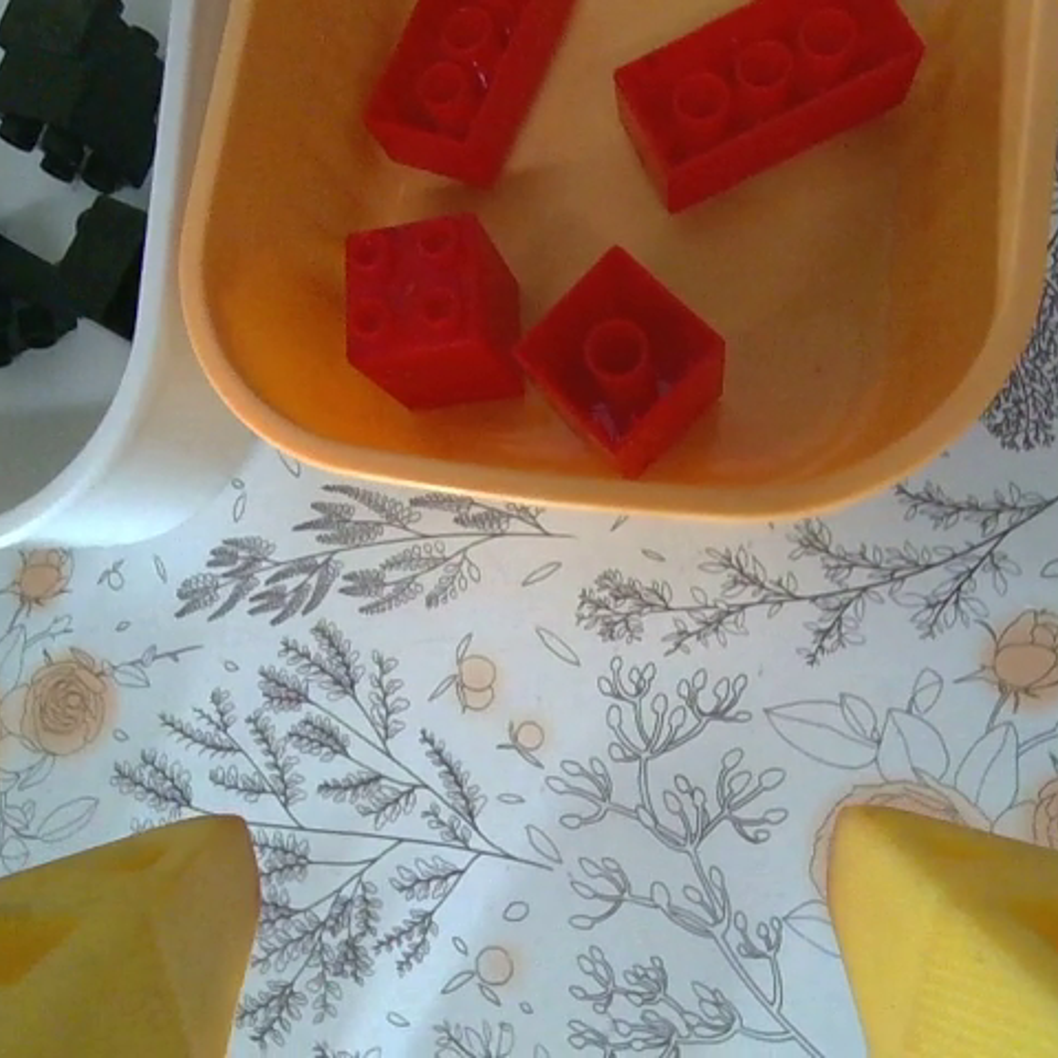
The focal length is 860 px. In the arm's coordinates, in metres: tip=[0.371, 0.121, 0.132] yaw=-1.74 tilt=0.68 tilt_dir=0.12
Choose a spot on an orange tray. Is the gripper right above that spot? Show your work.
Orange tray: at (867, 276)
Spot straight below the gripper: (649, 775)
Error right in the picture ≈ 0.059 m
Error up in the picture ≈ 0.118 m
Picture right, in the arm's axes = (cos(yaw), sin(yaw)) = (cos(-1.74), sin(-1.74)) = (-0.168, -0.986)
Picture up, in the arm's axes = (-sin(yaw), cos(yaw)) = (0.986, -0.168)
Move = error right × picture right + error up × picture up = 0.059 × (-0.168, -0.986) + 0.118 × (0.986, -0.168) = (0.106, -0.078) m
New position = tip + move = (0.371, 0.121) + (0.106, -0.078) = (0.477, 0.043) m
Distance to move = √(0.106² + (-0.078)²) = 0.132 m
Lined up (within 0.02 m)? 0.132 ≥ 0.02, so no
